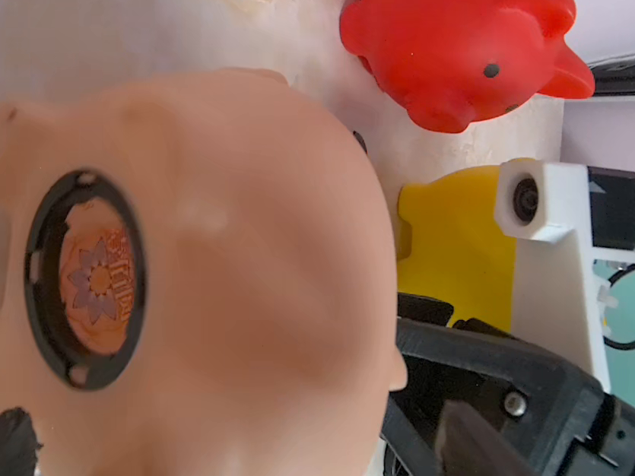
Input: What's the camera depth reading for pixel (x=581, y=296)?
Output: 0.230 m
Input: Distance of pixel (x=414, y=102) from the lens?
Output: 0.273 m
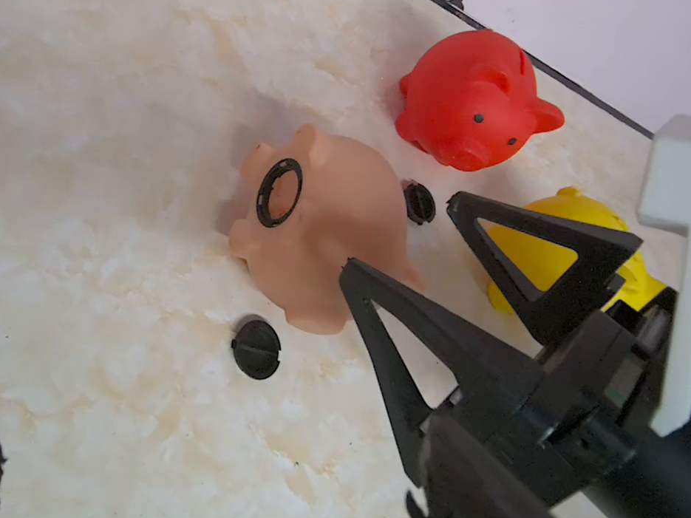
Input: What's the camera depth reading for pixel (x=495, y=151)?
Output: 0.457 m
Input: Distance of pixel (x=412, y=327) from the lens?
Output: 0.212 m
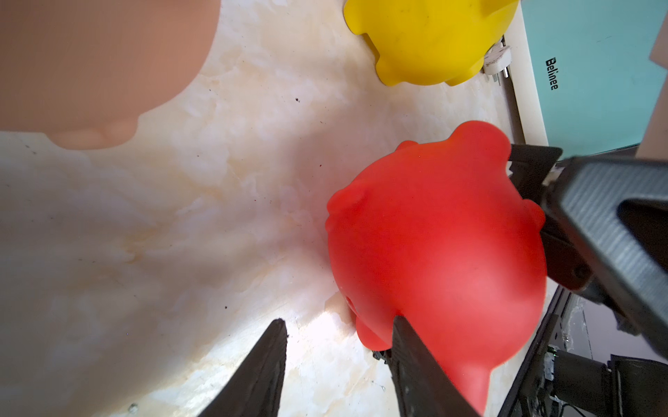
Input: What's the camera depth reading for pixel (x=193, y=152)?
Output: 0.119 m
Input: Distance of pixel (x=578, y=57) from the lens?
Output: 0.339 m
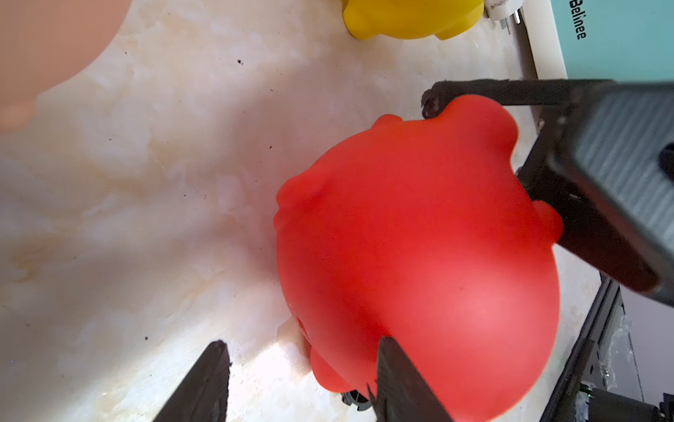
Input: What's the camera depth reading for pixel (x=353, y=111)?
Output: 0.212 m
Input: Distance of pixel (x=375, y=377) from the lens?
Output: 0.109 m
